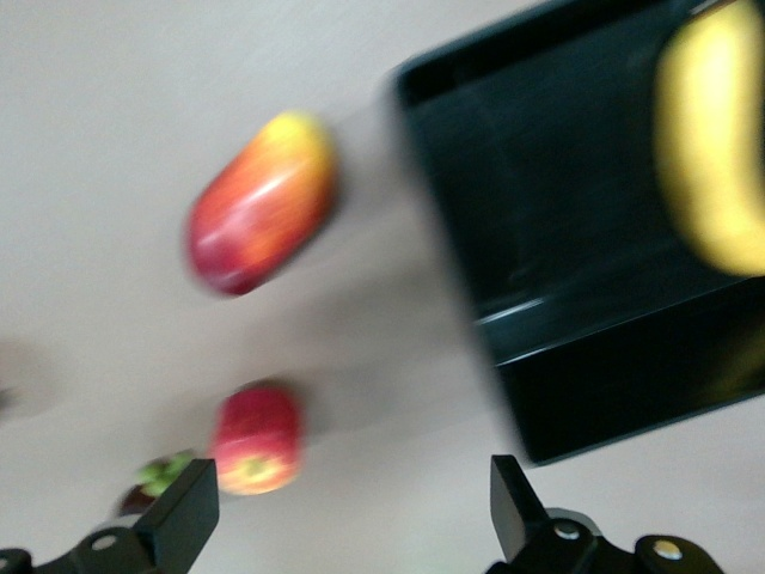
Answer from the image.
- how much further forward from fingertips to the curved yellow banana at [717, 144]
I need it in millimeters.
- 118 millimetres
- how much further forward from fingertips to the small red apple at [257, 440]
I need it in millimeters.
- 135 millimetres
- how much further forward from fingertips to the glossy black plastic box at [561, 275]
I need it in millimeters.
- 180 millimetres
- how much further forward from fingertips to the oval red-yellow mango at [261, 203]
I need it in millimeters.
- 101 millimetres
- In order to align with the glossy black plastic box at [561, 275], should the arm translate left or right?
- Right
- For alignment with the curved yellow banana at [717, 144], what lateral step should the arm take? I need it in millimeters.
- Right 205 millimetres
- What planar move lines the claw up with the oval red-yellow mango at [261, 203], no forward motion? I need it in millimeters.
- Left 59 millimetres, up 103 millimetres
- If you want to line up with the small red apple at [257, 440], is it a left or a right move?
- Left
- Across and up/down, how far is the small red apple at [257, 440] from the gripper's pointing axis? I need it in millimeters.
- Left 74 millimetres, down 47 millimetres
